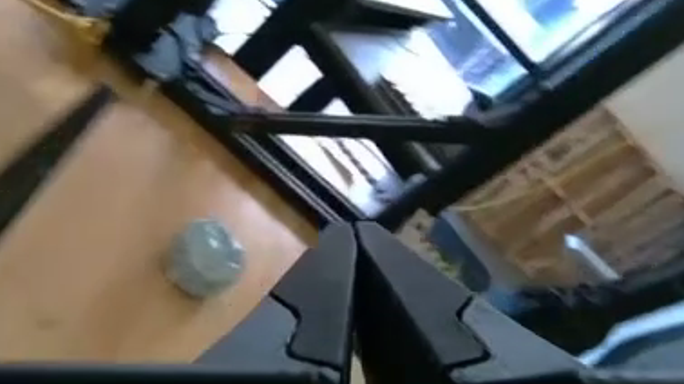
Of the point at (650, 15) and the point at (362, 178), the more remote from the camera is the point at (362, 178).
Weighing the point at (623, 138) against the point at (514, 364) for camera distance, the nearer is the point at (514, 364).
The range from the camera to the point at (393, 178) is 37.7 inches.
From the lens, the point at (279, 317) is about 2.7 inches away.
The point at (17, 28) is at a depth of 20.0 inches.
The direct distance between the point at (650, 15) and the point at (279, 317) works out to 22.9 inches.
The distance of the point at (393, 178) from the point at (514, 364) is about 35.4 inches.
